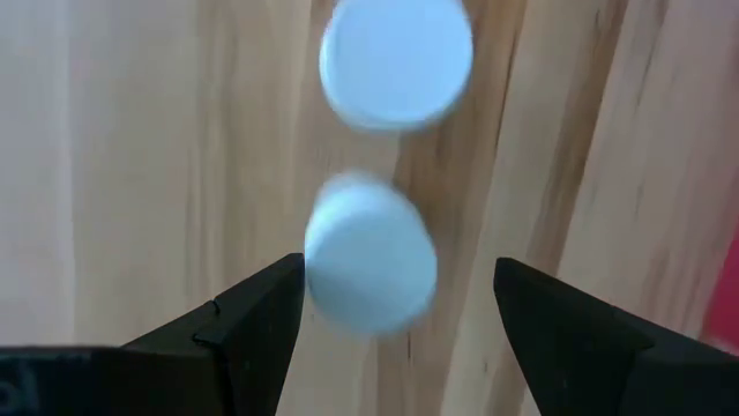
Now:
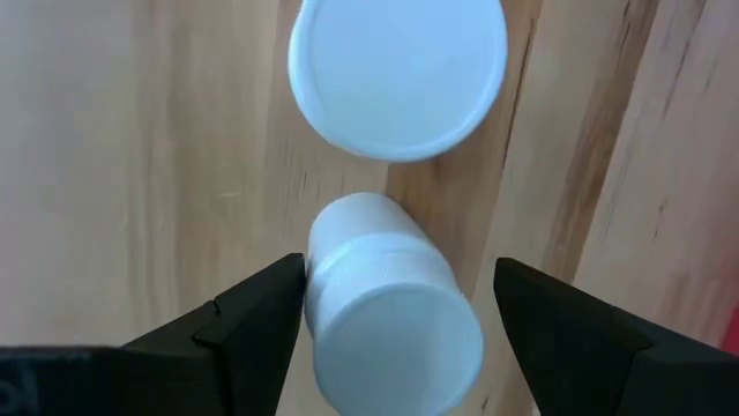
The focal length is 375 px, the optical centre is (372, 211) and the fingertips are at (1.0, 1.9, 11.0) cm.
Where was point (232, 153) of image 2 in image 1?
[270, 144]
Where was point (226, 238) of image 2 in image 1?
[264, 218]
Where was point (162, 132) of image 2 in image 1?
[214, 129]
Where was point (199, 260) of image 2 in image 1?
[240, 240]
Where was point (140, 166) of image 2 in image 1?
[196, 159]
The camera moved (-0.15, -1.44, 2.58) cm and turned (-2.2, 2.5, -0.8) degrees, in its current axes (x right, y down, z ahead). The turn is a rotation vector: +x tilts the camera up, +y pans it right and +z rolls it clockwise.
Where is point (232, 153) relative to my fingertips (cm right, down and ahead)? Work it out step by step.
Match in image 1: (270, 144)
Lens distortion: small
With the camera's turn undone = (270, 144) rotated by (2.2, -2.5, 0.8) degrees = (252, 126)
Parallax in y = 126 − 153 = -27 px
Pixels from centre = 126 − 211 = -85 px
Depth = (focal length × move down − pixels from centre × move ahead) / parallax = (375 × (-1.44) − (-85) × 2.58) / (-27) = (-540 − (-219.3)) / (-27) = -320.7 / (-27) = 11.9 cm
Right of the camera = (x − centre x) × depth / focal length = (232 − 372) × 11.9 / 375 = -4.4 cm
Down from the camera = (y − centre y) × depth / focal length = (153 − 211) × 11.9 / 375 = -1.8 cm
From the fingertips = (right, down, depth) − fingertips = (-4.4, -1.8, 11.9) − (1.0, 1.9, 11.0) = (-5.4, -3.7, 0.9) cm
Between the fingers? no
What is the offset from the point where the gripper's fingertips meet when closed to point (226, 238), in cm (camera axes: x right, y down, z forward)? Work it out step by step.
Match in image 1: (264, 218)
Lens distortion: small
With the camera's turn undone = (264, 218) rotated by (2.2, -2.5, 0.8) degrees = (246, 202)
Parallax in y = 202 − 238 = -36 px
Pixels from centre = 202 − 211 = -9 px
Depth = (focal length × move down − pixels from centre × move ahead) / parallax = (375 × (-1.44) − (-9) × 2.58) / (-36) = (-540 − (-23.22)) / (-36) = -516.78 / (-36) = 14.4 cm
Right of the camera = (x − centre x) × depth / focal length = (226 − 372) × 14.4 / 375 = -5.6 cm
Down from the camera = (y − centre y) × depth / focal length = (238 − 211) × 14.4 / 375 = 1.0 cm
From the fingertips = (right, down, depth) − fingertips = (-5.6, 1.0, 14.4) − (1.0, 1.9, 11.0) = (-6.6, -0.9, 3.4) cm
Between the fingers? no
